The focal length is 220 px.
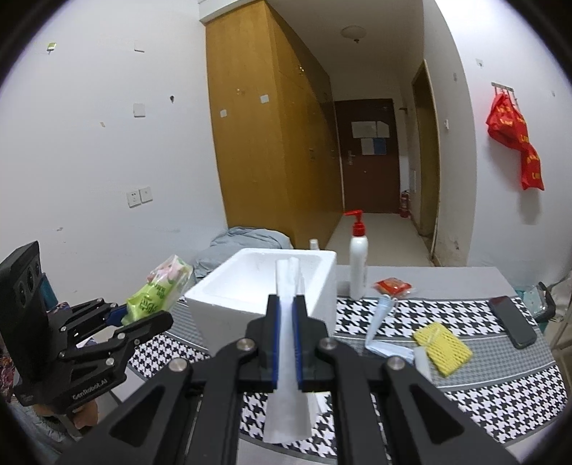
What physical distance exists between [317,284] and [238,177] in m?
1.522

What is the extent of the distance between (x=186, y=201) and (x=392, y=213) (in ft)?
11.119

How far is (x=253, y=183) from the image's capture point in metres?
1.619

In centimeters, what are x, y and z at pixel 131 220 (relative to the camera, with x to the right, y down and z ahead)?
(-85.0, -7.7, 100.2)

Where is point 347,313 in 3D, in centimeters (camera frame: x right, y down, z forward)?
(13.0, 17.0, 43.3)

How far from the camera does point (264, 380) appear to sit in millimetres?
64

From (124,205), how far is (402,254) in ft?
8.282

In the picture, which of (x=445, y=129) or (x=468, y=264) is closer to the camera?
(x=468, y=264)

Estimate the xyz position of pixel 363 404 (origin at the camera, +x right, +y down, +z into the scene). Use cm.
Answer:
(2.2, 4.8, 4.6)

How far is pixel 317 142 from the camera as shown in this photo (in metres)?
2.307

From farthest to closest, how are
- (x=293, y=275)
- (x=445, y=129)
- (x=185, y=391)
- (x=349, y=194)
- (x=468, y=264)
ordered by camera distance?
(x=349, y=194) → (x=445, y=129) → (x=468, y=264) → (x=293, y=275) → (x=185, y=391)

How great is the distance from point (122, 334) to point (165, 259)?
1284mm

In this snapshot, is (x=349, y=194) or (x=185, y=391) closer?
(x=185, y=391)

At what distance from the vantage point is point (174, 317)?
471 millimetres

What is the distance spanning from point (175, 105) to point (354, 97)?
314.2 cm

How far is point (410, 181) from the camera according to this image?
324.0 cm

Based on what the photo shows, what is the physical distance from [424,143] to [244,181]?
219.1 cm

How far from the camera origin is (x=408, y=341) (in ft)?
1.054

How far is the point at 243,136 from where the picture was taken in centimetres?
151.3

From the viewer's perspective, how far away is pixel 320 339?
80 mm

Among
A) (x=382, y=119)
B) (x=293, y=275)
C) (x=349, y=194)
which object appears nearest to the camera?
(x=293, y=275)

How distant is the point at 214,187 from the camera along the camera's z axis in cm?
166.0

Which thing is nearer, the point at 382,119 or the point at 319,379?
the point at 319,379
